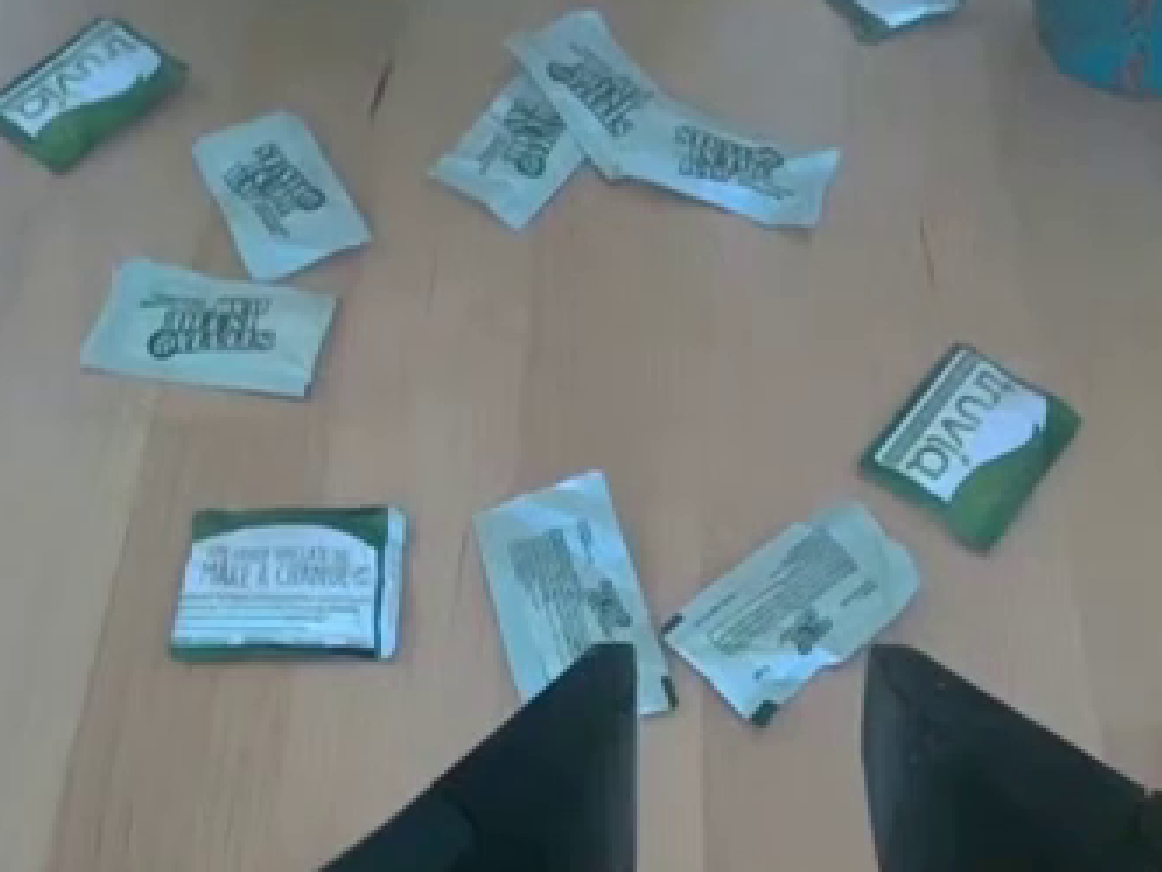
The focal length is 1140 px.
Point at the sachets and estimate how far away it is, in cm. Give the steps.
Location: (568, 579)
Opposite edges: (502, 634), (638, 589)
Span in the image = √((638 - 502)² + (634 - 589)²) = 143 px
Real span ≈ 3.4 cm
Distance from the camera = focal length × real span / span in the image = 1140 × 3.4 / 143 = 27.1 cm
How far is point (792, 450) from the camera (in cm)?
29.6
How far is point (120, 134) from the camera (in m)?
0.34
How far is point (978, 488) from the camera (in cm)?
29.1
